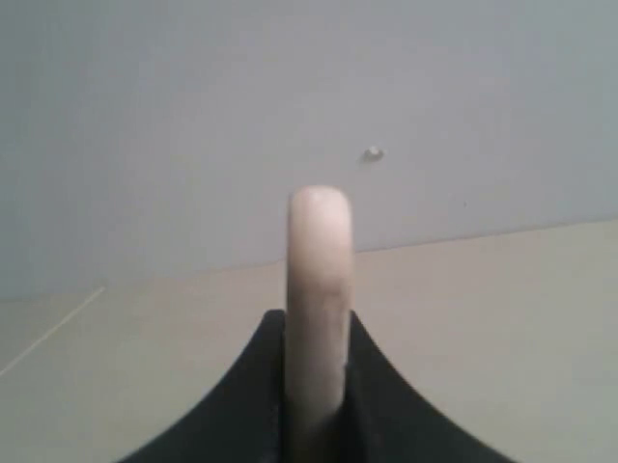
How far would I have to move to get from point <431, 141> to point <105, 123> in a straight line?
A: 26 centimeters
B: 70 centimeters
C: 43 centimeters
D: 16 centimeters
C: 43 centimeters
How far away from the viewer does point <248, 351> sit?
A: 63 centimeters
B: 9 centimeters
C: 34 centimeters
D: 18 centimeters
B: 9 centimeters
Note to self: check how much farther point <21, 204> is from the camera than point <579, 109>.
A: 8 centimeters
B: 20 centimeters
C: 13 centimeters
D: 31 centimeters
D: 31 centimeters
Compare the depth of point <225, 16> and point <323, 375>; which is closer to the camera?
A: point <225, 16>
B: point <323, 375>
B: point <323, 375>
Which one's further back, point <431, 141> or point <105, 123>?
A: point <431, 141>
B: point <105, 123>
B: point <105, 123>
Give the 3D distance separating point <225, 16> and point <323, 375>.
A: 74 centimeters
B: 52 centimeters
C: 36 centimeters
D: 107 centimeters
B: 52 centimeters
